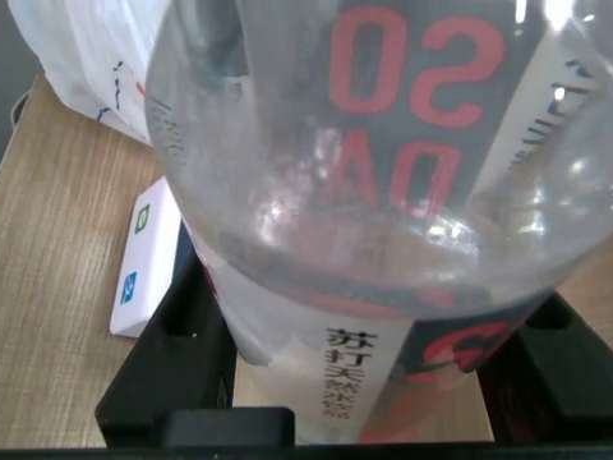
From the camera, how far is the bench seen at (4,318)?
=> 9.1 inches
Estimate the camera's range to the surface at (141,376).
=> 2.9 inches
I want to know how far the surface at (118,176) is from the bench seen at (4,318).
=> 4.4 inches
